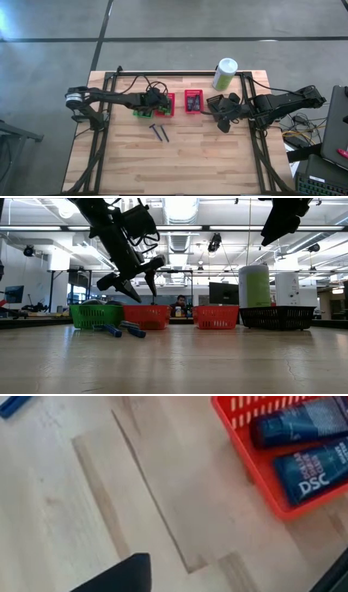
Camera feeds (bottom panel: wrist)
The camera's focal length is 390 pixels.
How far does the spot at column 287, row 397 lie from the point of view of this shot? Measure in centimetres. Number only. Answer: 33.0
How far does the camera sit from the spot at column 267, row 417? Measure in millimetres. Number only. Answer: 315
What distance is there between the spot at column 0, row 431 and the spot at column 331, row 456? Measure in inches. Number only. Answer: 11.4
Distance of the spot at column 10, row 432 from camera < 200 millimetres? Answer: no
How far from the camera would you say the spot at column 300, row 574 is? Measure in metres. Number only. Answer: 0.295
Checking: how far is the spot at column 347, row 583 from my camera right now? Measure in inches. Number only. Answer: 11.2
